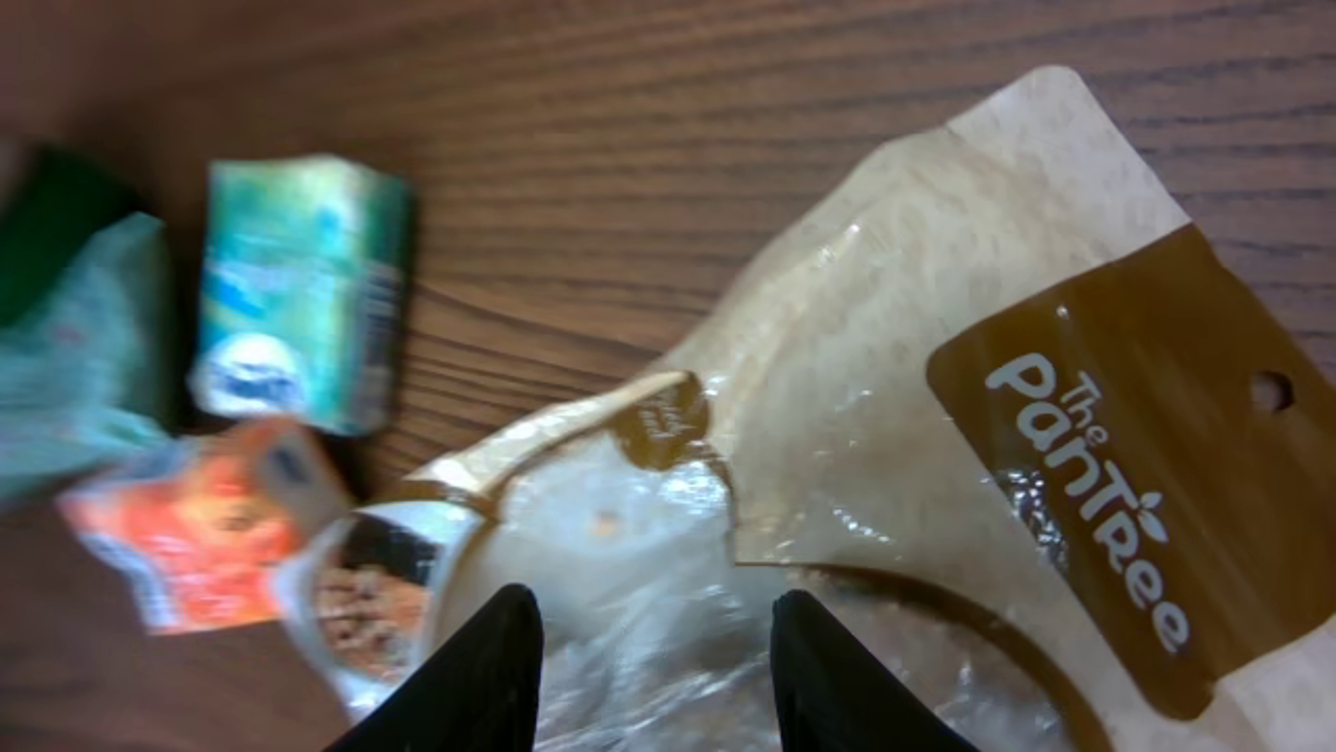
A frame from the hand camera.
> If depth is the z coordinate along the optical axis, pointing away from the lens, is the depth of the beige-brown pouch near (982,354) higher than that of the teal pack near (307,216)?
no
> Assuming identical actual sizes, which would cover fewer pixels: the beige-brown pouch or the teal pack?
the teal pack
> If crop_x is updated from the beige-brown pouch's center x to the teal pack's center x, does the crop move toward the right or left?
left
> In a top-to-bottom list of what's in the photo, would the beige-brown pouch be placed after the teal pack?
yes
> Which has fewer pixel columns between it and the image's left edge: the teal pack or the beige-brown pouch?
the teal pack
